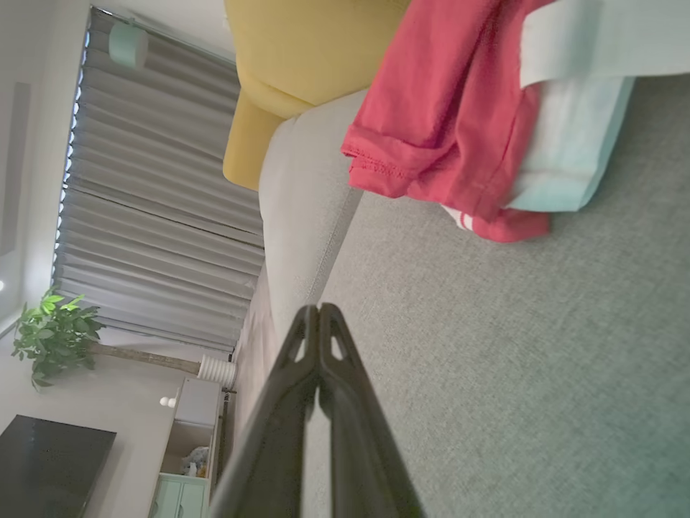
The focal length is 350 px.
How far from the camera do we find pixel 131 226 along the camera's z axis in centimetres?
338.8

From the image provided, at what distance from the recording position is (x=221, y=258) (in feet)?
12.139

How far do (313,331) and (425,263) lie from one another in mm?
147

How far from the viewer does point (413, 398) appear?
0.633 ft

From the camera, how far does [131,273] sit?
11.576 feet

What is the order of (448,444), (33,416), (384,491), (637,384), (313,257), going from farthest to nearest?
(33,416), (313,257), (448,444), (637,384), (384,491)

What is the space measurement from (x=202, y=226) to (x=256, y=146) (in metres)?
1.268

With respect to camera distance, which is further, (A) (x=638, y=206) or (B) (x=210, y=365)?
(B) (x=210, y=365)

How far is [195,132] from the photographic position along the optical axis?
3283mm

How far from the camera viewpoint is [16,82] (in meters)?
2.560

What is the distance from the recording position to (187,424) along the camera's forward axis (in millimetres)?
2493

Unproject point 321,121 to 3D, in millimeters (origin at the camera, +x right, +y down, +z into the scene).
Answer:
(-58, -331, 881)

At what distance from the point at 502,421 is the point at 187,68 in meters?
3.732

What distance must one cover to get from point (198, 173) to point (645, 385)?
3.717 metres

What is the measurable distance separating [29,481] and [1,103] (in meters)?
2.699

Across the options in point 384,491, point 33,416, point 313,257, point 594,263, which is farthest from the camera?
point 33,416

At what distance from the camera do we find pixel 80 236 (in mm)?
3307

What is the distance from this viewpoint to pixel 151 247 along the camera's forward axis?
349.3cm

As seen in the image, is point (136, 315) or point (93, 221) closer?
point (93, 221)

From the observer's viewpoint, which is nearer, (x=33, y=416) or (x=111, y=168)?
(x=33, y=416)

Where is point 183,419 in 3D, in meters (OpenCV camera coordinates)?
(-1.221, 1.212, 2.502)

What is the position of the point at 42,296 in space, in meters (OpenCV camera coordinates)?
(-3.137, 0.372, 3.356)

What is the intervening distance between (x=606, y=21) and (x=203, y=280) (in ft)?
13.015
